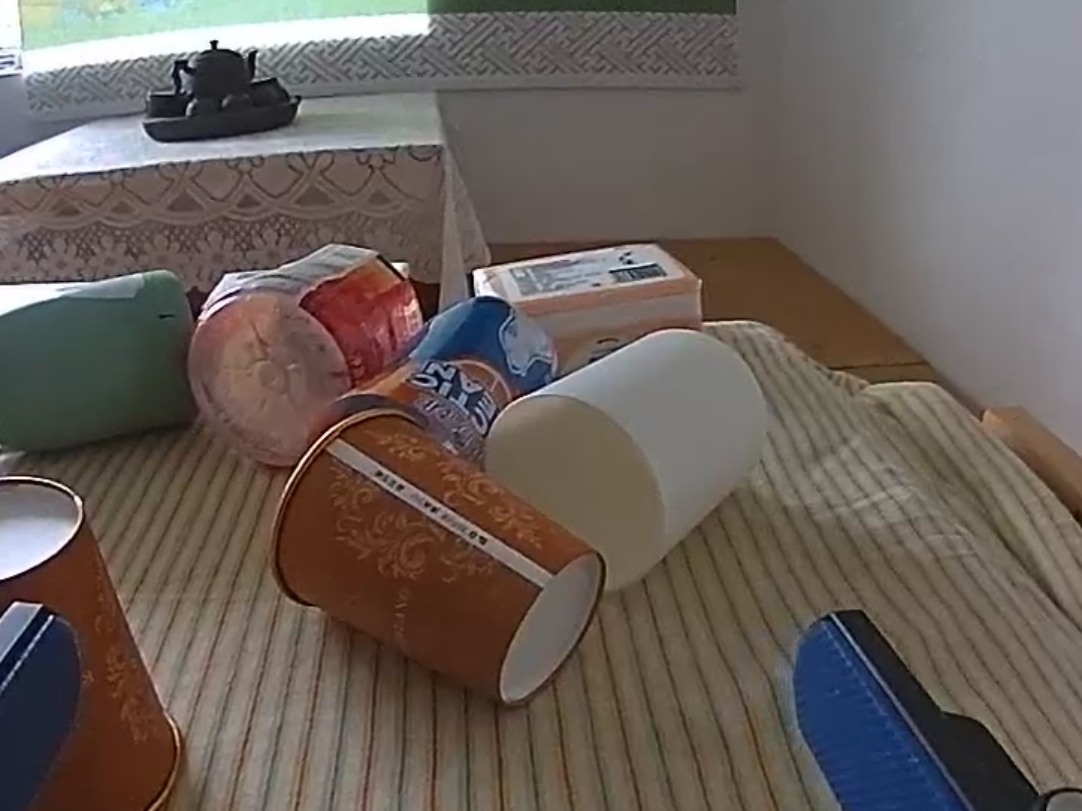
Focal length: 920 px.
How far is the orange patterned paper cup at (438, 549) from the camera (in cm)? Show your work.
Real size ≈ 5.8 cm
Endpoints: (390, 644), (479, 471)
Apparent size = sqrt((479 - 390)^2 + (644 - 471)^2) = 195 px
Depth = focal length * real size / apparent size = 920 * 5.8 / 195 = 27.4 cm
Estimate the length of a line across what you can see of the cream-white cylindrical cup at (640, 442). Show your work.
Real size ≈ 7.0 cm
Endpoints: (573, 372), (708, 514)
Apparent size = sqrt((708 - 573)^2 + (514 - 372)^2) = 196 px
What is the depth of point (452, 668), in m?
0.26
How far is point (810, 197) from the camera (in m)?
1.69
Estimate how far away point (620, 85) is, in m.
1.78
